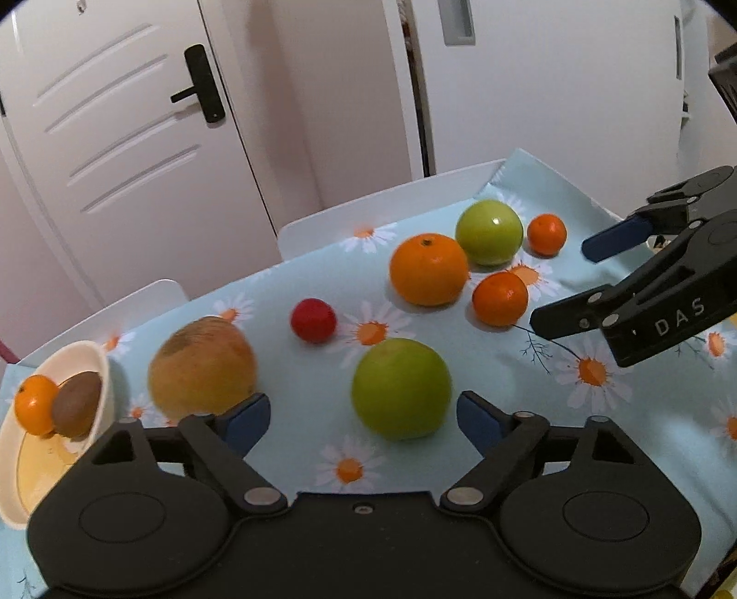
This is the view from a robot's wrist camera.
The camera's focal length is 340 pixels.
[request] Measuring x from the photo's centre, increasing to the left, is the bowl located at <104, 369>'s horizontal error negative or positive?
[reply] Positive.
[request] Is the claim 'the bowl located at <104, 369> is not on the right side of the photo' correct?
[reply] Yes.
